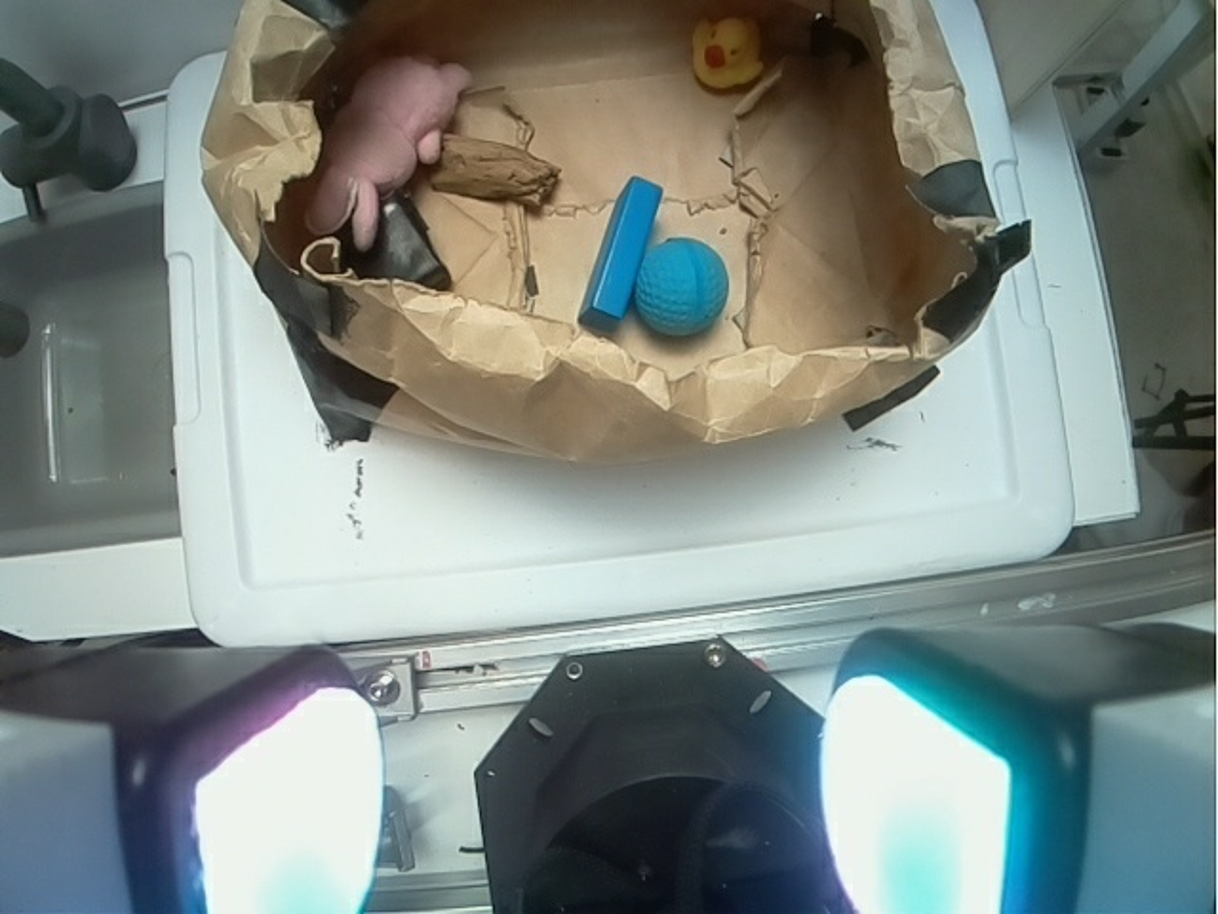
(1) Measure the width of the teal ball from the image. Answer in centimetres. Leave out the unit.
Solution: 3.9
(2) Can you see whether the teal ball or the paper bin is farther from the camera?
Solution: teal ball
(3) Please compute the straight-line distance between the blue block at (623, 250) and the teal ball at (680, 286). Answer in centimetres. Leave out the unit.
Solution: 2.9
